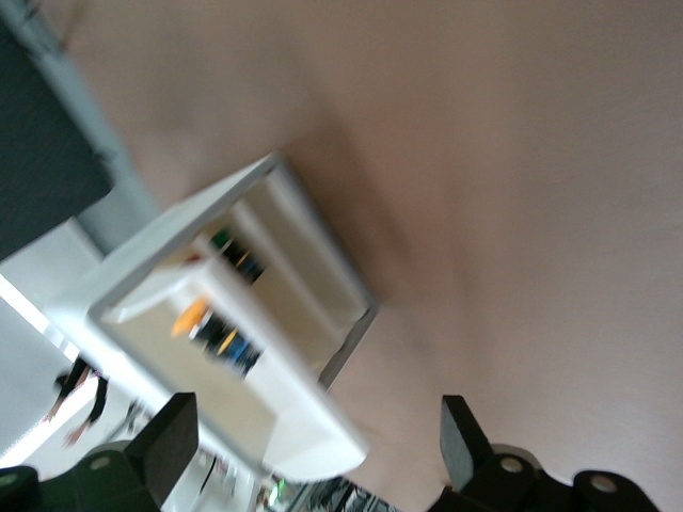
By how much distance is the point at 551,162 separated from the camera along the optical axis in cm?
34.5

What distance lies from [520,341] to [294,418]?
296 mm

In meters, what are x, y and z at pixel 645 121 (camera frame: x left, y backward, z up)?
(-0.212, -0.289, 0.098)

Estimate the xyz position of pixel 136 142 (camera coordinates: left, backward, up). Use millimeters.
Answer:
(369, -727, 209)

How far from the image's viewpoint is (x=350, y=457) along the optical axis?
0.453 metres

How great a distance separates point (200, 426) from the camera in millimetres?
440

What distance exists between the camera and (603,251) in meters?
0.370

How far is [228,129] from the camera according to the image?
556 mm

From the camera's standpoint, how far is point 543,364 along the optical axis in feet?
1.683

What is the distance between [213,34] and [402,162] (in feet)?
0.848

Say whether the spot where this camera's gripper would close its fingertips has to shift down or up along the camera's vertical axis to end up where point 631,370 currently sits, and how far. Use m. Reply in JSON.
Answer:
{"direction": "down", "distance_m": 0.056}

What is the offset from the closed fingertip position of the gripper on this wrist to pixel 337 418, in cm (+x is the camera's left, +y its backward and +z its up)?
(-0.3, -27.7, -10.7)

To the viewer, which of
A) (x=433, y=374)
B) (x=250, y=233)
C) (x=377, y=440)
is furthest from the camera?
(x=377, y=440)

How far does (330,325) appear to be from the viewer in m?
0.585

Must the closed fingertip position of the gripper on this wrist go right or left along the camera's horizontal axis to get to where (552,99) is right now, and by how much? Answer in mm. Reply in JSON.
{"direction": "right", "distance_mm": 169}

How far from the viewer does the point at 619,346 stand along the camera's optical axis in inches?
16.89

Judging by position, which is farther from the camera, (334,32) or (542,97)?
(334,32)

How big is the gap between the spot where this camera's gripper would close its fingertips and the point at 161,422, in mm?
61

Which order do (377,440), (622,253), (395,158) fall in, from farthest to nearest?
(377,440) > (395,158) > (622,253)

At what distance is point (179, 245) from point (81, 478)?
36.7 centimetres

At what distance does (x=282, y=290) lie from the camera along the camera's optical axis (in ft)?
1.917

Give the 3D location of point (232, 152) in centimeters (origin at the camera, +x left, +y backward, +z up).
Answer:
(16.0, -58.6, 15.4)

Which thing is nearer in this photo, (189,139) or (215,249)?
(215,249)

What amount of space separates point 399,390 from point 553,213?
20.13 inches

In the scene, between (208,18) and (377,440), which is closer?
(208,18)

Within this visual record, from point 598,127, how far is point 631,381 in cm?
30.1

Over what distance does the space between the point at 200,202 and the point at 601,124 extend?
446mm
